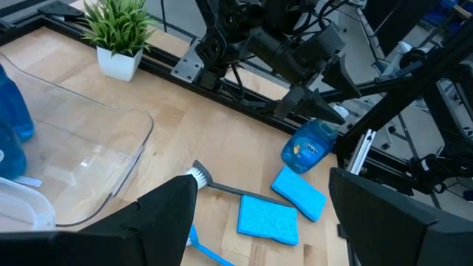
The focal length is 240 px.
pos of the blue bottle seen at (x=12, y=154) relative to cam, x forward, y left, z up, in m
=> [0.277, 0.265, -0.021]
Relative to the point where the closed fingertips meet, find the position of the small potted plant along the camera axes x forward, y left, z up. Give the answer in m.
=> [0.288, 0.210, 0.212]
